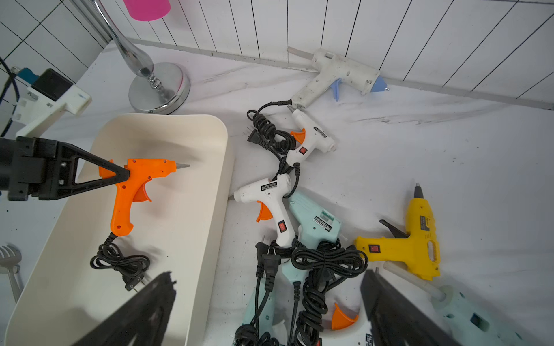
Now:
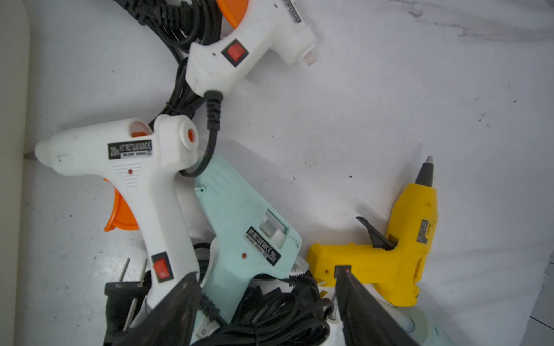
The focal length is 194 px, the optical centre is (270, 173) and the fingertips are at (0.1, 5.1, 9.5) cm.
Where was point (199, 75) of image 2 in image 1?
[291, 158]
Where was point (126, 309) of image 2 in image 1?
[266, 251]
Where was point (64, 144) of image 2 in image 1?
[245, 189]
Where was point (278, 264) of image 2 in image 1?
[331, 231]
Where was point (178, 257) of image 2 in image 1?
[288, 223]
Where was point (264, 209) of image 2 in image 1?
[321, 209]
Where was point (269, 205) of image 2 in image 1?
[323, 209]
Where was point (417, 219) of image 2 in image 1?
[417, 216]
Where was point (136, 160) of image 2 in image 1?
[271, 189]
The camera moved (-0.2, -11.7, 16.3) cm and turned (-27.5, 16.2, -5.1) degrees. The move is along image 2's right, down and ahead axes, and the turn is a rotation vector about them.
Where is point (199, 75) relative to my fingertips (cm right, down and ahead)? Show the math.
Match in image 1: (291, 158)
Lens distortion: small
With the camera's turn undone = (291, 158) rotated by (27.5, -16.2, 5.1) degrees = (240, 51)
Parallax in x = 240 - 199 = 41 px
Pixels from centre = 240 - 270 = -30 px
Depth = (focal length * move right - pixels from centre * move ahead) / parallax = (194 * (-0.2) - (-30) * 16.3) / 41 = (-38.8 - (-489)) / 41 = 450.2 / 41 = 11.0 cm
Right of the camera: about -4.0 cm
Down from the camera: about -5.1 cm
From the fingertips = (right, down, depth) - fingertips = (-4.0, -5.1, 11.0) - (0.1, 5.1, 9.5) = (-4.1, -10.2, 1.5) cm
Between the fingers? no
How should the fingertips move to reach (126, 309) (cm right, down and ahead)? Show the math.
Match in image 1: (266, 251)
Lens distortion: small
With the camera's turn undone = (266, 251) rotated by (27.5, -16.2, 5.1) degrees = (208, 152)
Parallax in y = 152 - 309 = -157 px
Pixels from centre = 152 - 173 = -21 px
Depth = (focal length * move down - pixels from centre * move ahead) / parallax = (194 * (-11.7) - (-21) * 16.3) / (-157) = (-2269.8 - (-342.3)) / (-157) = -1927.5 / (-157) = 12.3 cm
Right of the camera: about -9.1 cm
Down from the camera: about 8.1 cm
From the fingertips = (right, down, depth) - fingertips = (-9.1, 8.1, 12.3) - (0.1, 5.1, 9.5) = (-9.2, 3.0, 2.8) cm
Between the fingers? no
